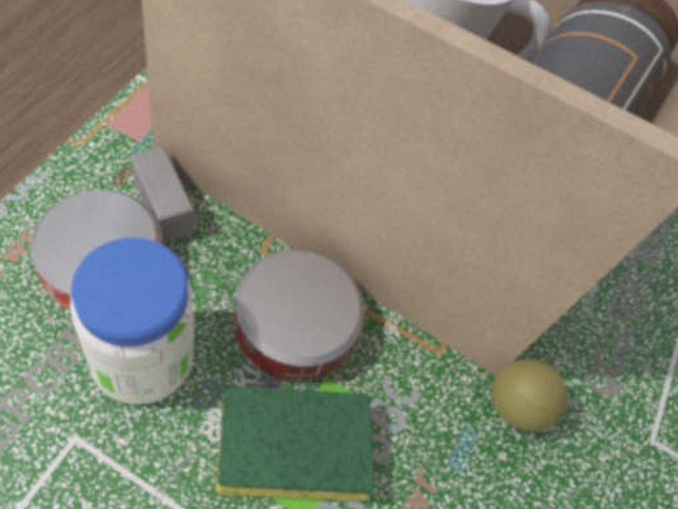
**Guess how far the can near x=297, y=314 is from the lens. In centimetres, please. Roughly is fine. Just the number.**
42

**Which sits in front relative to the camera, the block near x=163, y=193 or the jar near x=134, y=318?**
jar

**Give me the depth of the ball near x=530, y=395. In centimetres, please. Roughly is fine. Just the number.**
41

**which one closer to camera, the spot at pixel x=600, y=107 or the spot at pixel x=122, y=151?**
spot at pixel x=600, y=107

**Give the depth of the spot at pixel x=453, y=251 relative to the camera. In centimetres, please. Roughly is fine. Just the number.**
39

